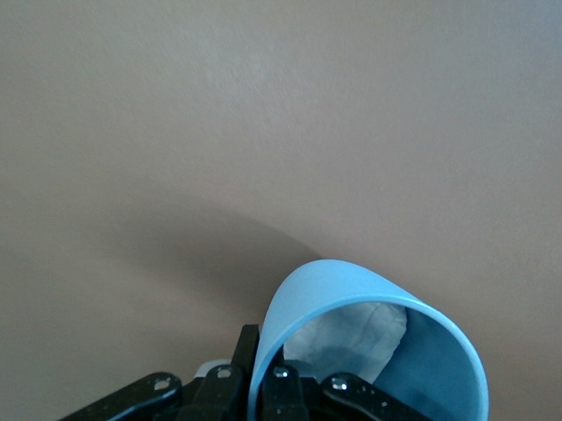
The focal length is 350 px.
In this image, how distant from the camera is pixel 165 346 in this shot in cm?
23.4

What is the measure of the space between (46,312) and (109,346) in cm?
4.6

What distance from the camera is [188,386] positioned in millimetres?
120

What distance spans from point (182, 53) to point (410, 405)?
0.223 meters

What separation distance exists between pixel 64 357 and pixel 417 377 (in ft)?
0.727

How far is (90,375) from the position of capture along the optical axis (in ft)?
0.773

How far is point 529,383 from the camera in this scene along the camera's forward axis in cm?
24.3

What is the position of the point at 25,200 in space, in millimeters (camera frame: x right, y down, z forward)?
(-160, -7, 220)

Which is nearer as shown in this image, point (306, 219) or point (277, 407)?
point (277, 407)

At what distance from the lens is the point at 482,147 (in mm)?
223

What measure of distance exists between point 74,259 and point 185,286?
0.073 metres

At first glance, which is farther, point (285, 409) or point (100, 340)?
point (100, 340)

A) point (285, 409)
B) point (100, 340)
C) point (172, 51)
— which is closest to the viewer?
point (285, 409)

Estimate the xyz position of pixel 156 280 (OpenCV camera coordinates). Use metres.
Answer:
(-0.081, 0.046, 0.229)

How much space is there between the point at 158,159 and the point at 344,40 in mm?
136

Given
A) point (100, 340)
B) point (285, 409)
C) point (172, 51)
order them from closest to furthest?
point (285, 409), point (172, 51), point (100, 340)

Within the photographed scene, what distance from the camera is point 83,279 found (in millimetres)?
227

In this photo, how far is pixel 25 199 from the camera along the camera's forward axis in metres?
0.220

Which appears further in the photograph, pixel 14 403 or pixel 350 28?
pixel 14 403

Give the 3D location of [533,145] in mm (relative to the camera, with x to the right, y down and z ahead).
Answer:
(162, -42, 223)

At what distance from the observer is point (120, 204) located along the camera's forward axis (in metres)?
0.222

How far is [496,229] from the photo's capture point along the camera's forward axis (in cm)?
22.9
